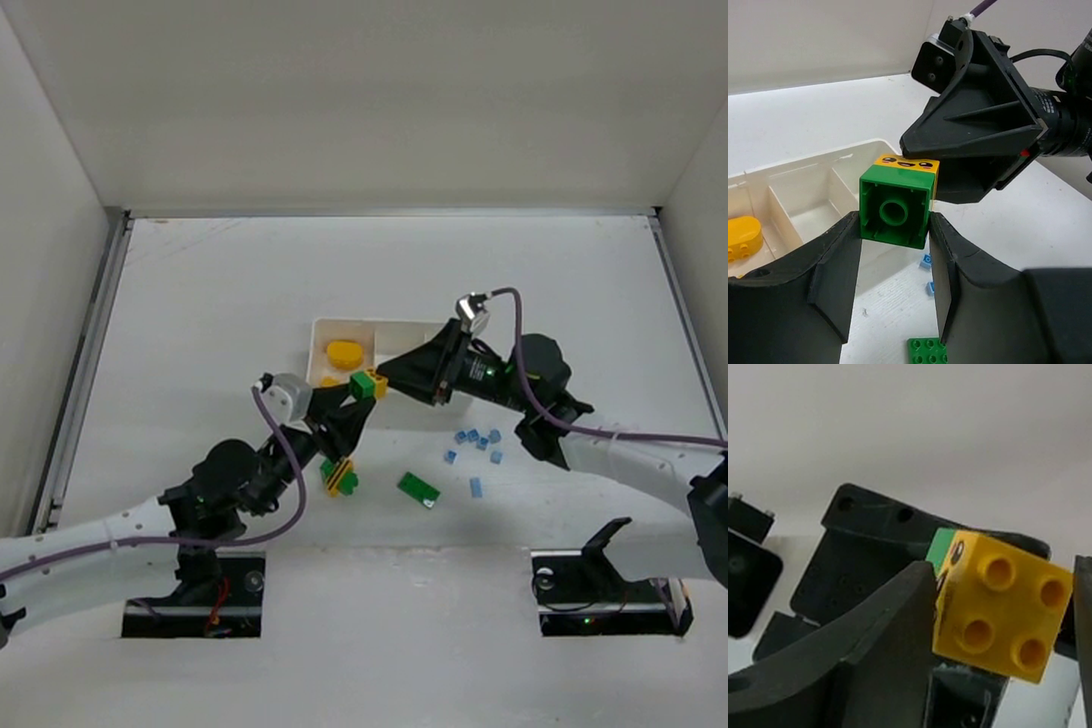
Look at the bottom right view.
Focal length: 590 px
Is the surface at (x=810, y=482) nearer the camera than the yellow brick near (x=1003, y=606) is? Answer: no
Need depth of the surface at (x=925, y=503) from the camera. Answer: approx. 799 millimetres
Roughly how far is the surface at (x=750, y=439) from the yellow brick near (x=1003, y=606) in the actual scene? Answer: approx. 675 millimetres
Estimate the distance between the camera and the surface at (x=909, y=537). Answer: approx. 245 millimetres
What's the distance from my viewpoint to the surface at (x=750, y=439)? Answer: approx. 768 millimetres
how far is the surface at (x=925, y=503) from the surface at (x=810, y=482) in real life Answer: approx. 149 millimetres
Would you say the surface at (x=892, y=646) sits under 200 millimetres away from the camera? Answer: yes
